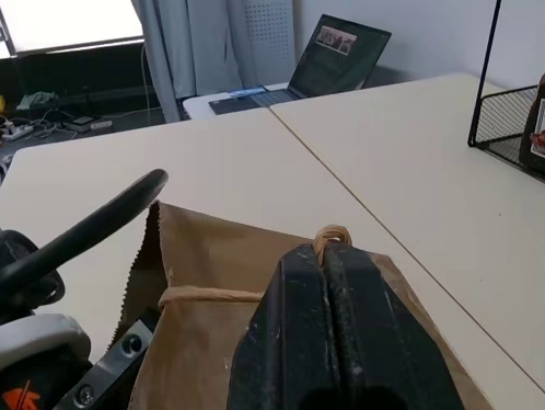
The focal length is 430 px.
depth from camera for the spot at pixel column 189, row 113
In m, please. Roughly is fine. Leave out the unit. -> 1.19
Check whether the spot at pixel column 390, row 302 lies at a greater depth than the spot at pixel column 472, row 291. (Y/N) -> N
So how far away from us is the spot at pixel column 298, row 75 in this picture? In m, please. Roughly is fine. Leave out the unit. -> 1.26
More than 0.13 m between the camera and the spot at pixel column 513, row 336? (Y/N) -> Y
